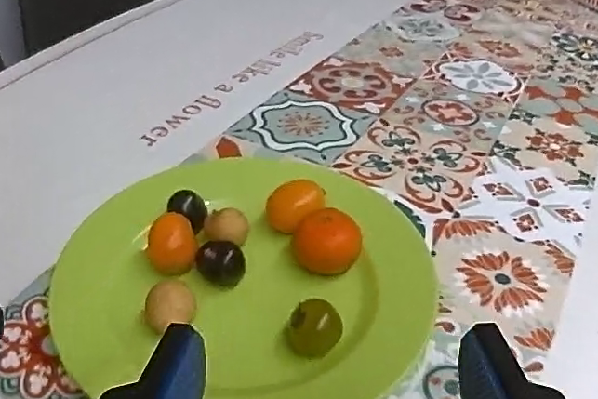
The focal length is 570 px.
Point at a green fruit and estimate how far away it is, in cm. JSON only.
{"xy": [315, 326], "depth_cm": 27.8}
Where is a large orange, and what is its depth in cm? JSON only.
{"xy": [325, 243], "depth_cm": 32.3}
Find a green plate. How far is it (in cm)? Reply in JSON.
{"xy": [264, 393], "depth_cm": 26.2}
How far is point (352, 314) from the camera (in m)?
0.310
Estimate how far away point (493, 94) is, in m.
0.547
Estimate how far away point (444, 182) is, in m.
0.422
